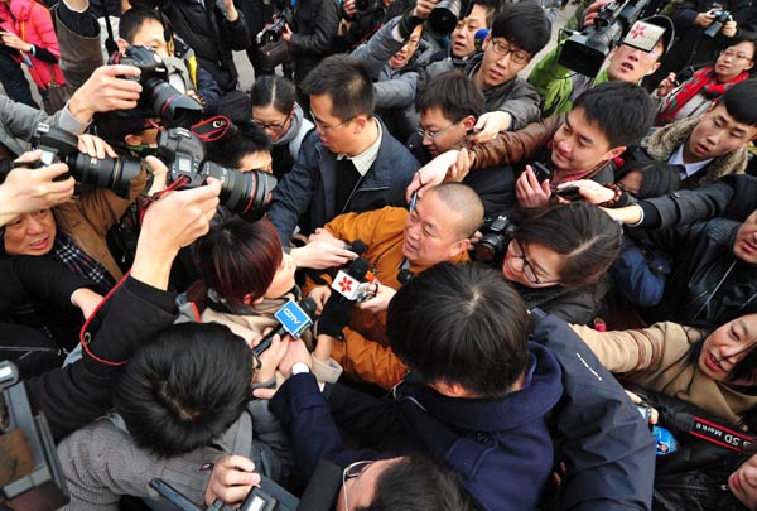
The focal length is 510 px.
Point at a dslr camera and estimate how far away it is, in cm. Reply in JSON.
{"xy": [202, 169], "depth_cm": 97.9}
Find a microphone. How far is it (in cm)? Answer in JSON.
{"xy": [343, 299], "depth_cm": 113.1}
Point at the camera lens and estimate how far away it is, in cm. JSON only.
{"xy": [105, 172], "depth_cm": 100.1}
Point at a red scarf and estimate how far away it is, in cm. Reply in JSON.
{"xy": [694, 88], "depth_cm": 201.5}
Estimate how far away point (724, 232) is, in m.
1.372
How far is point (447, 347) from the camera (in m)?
0.820
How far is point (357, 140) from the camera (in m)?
1.418
